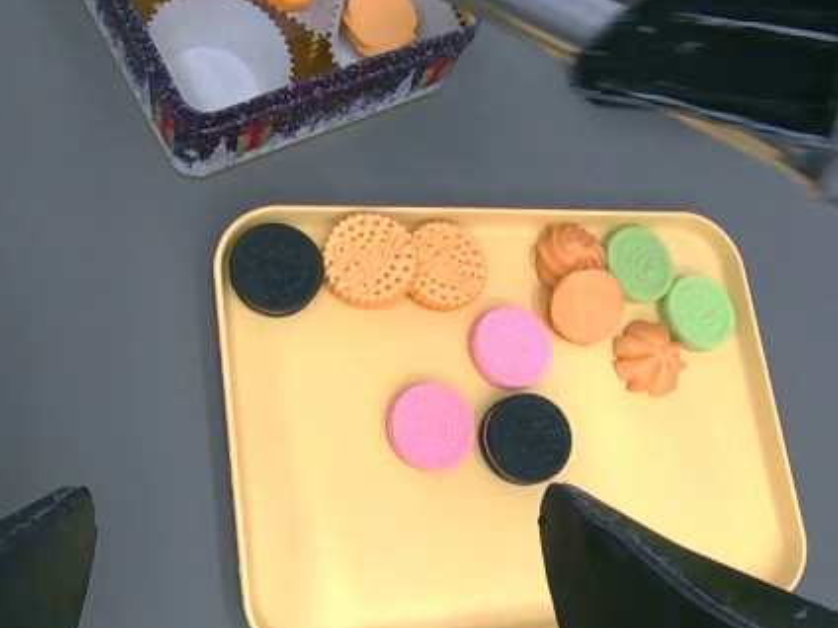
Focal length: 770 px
Which side edge, left or right, could the patterned tin at 263,119 reach only after the longer sideways trip? right
Suppose a sheet of paper hides the photo's left half. Would most of the patterned tin at 263,119 be hidden? yes
